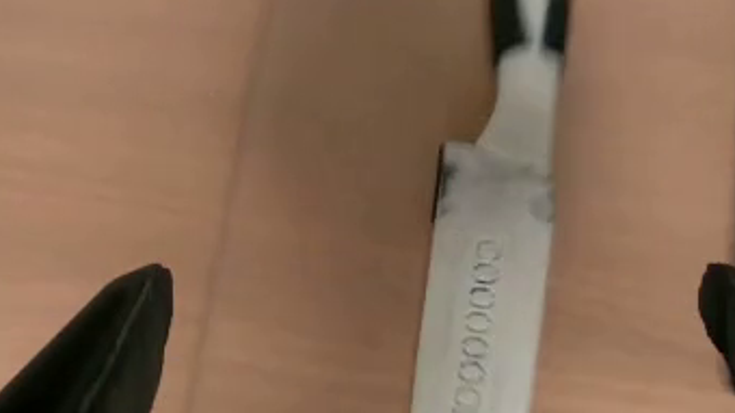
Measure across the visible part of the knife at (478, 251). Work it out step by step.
True span: about 4.7 cm
Edges: (431, 246), (550, 260)
Apparent span = sqrt((550 - 431)^2 + (260 - 246)^2) = 120 px
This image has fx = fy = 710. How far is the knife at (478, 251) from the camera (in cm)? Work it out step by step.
Depth = focal length * true span / apparent span = 710 * 4.7 / 120 = 27.8 cm
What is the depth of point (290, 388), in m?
0.281
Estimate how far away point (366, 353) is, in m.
0.283
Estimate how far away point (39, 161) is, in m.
0.296
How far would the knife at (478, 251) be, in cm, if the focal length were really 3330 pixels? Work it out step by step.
Depth = focal length * true span / apparent span = 3330 * 4.7 / 120 = 130.4 cm
